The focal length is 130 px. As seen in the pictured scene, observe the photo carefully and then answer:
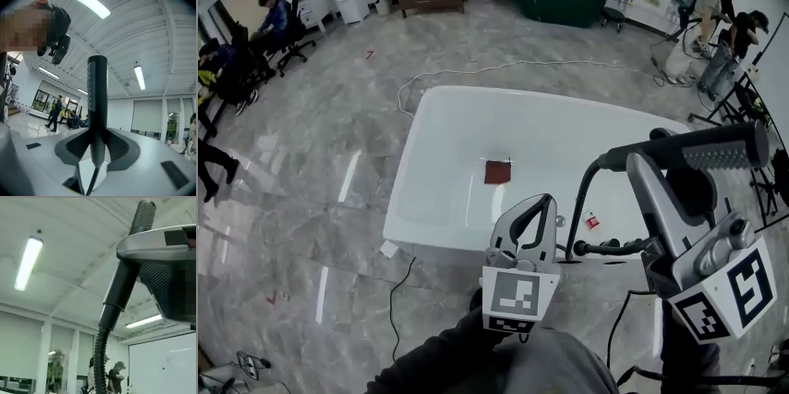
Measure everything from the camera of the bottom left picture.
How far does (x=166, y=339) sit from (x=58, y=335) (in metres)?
2.717

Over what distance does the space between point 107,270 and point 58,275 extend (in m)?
0.886

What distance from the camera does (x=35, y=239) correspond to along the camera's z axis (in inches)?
59.74

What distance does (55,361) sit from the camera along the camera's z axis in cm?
312.1

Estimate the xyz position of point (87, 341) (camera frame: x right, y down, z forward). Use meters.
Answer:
(-0.294, 1.407, 4.126)

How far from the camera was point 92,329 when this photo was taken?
4457 millimetres

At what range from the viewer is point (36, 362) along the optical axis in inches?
110.13

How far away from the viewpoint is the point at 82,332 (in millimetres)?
4130

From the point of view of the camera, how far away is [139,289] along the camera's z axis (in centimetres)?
296.1

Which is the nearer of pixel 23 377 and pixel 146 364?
pixel 146 364

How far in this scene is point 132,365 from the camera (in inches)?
82.19

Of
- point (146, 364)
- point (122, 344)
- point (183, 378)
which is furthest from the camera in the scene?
point (122, 344)

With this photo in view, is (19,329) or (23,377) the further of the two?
(19,329)

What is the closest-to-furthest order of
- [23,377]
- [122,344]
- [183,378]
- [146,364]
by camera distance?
[183,378] < [146,364] < [23,377] < [122,344]

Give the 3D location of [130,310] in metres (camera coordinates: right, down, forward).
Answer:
(0.834, 0.350, 3.545)

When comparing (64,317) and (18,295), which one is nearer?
(18,295)

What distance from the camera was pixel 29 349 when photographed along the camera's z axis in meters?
2.837

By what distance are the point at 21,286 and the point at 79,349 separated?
256.6 centimetres

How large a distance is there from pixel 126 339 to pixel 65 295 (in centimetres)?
301.3

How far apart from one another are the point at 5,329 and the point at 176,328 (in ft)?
15.064

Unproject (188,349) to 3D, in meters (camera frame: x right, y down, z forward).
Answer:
(1.245, 0.600, 1.627)

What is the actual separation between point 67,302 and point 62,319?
2.577 ft

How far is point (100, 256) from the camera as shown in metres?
2.249
